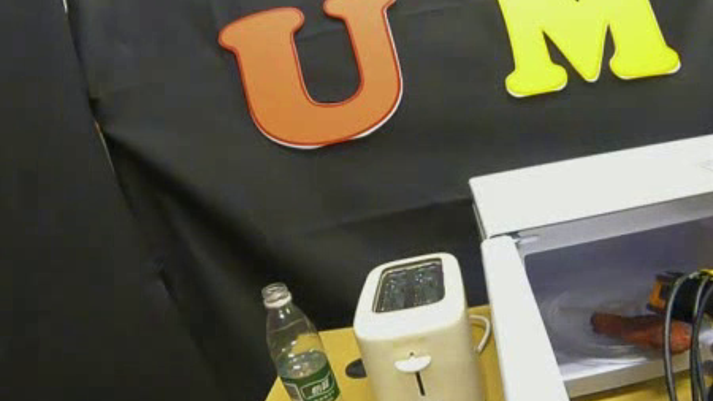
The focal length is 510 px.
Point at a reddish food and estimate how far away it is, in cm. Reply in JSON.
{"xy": [636, 328], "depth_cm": 53.9}
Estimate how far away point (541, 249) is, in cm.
44.5
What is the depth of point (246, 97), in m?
0.802
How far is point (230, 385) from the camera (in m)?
0.938
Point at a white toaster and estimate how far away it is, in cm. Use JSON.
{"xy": [411, 324], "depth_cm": 49.9}
